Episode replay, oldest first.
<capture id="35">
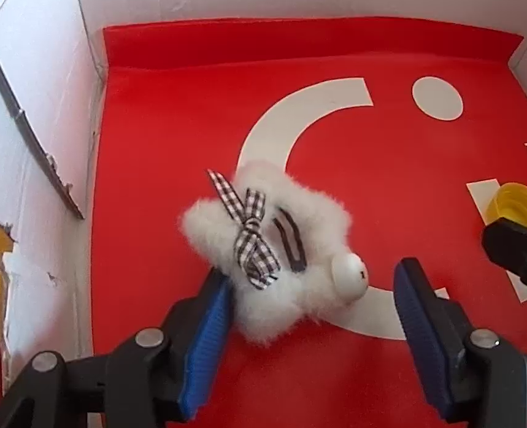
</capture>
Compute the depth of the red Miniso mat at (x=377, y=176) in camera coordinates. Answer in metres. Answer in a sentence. The red Miniso mat at (x=377, y=176) sits about 0.162 meters away.
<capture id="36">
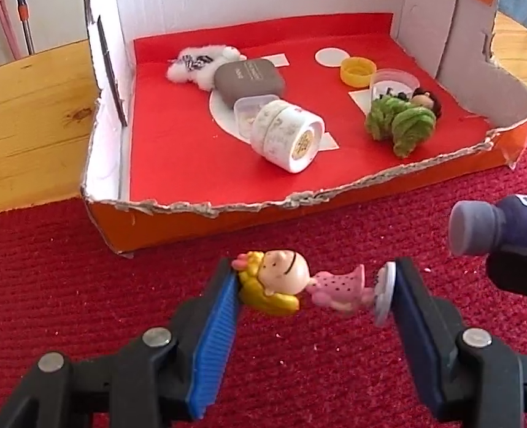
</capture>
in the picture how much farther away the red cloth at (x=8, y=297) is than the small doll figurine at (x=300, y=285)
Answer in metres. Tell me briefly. 0.062 meters more distance.
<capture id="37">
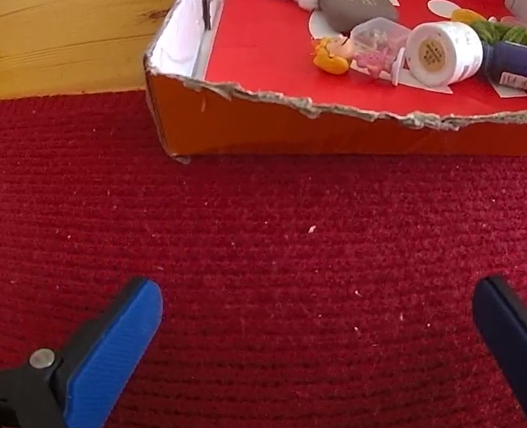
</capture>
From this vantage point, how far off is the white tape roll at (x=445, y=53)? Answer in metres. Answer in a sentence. I'd say 0.163 meters.
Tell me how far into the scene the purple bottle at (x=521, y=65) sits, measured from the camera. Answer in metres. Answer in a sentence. It's about 0.167 meters away.
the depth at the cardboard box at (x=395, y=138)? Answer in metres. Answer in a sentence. It's 0.136 meters away.
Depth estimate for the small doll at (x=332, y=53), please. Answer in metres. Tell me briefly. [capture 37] Roughly 0.177 meters.
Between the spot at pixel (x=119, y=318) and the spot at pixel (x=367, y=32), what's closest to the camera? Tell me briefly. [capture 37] Looks like the spot at pixel (x=119, y=318).
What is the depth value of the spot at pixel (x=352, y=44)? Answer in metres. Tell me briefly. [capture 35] 0.188 meters, roughly.
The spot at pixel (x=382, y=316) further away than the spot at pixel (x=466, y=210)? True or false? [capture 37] false
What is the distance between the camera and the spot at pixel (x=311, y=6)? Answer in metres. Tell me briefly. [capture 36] 0.309 meters from the camera.
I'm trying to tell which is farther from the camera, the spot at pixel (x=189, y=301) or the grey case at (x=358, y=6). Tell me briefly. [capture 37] The grey case at (x=358, y=6).
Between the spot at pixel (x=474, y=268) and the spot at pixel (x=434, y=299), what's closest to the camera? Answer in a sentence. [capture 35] The spot at pixel (x=434, y=299) is closest.
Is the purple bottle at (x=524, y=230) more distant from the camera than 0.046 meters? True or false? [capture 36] true
